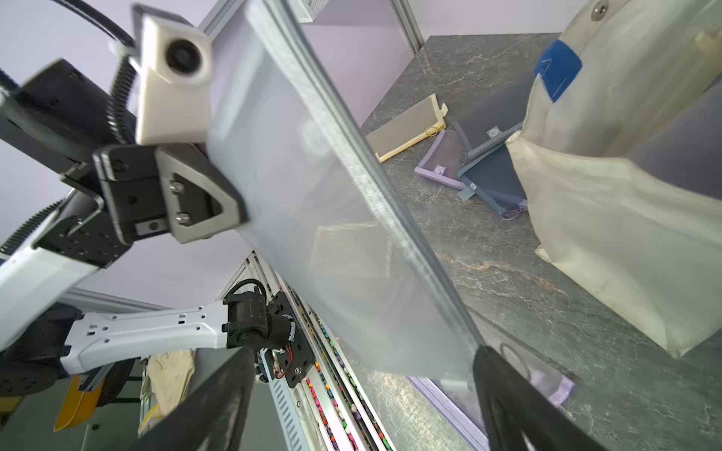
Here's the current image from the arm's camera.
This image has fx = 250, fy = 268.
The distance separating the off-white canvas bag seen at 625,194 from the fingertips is 0.20 m.
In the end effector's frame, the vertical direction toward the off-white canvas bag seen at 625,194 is up.
